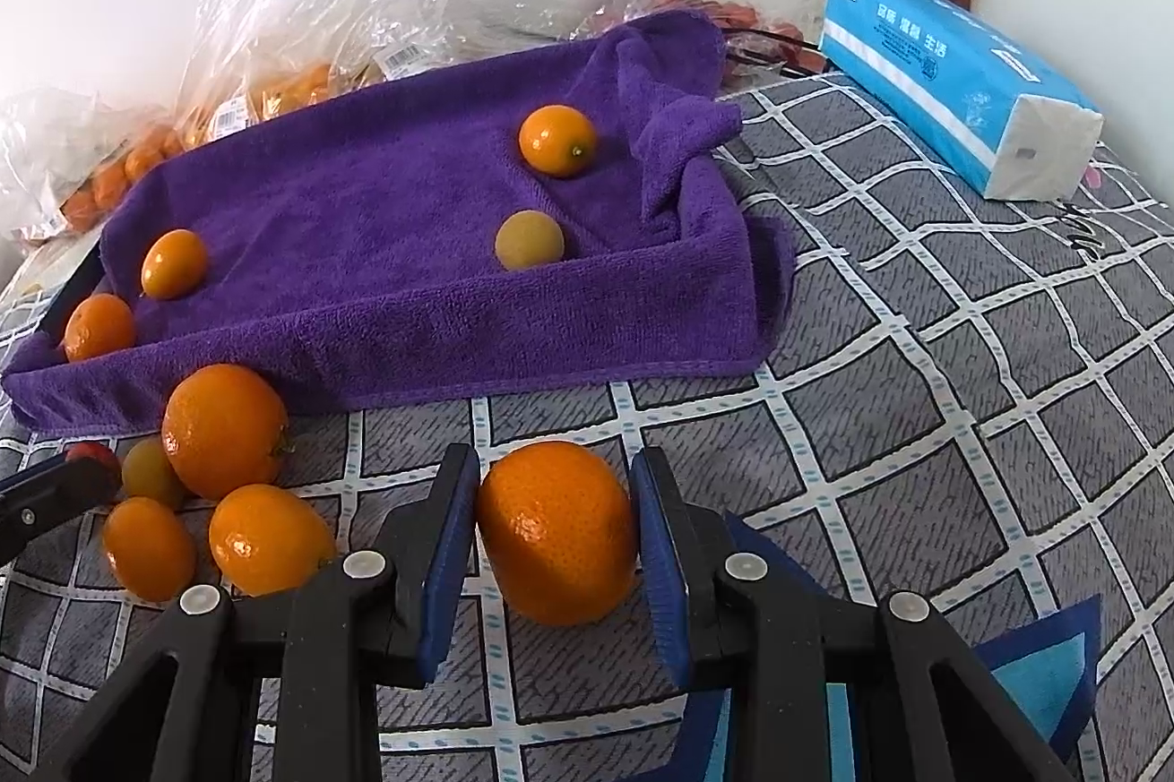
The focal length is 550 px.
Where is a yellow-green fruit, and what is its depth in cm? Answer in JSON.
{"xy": [527, 239], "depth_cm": 18.4}
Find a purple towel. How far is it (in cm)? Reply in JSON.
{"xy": [348, 223], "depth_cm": 24.6}
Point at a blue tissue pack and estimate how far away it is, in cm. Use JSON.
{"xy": [1005, 122], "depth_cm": 15.4}
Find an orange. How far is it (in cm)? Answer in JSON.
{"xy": [552, 510], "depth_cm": 9.9}
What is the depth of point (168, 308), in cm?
22.6
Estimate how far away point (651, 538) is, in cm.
9.1
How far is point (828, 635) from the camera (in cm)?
6.3
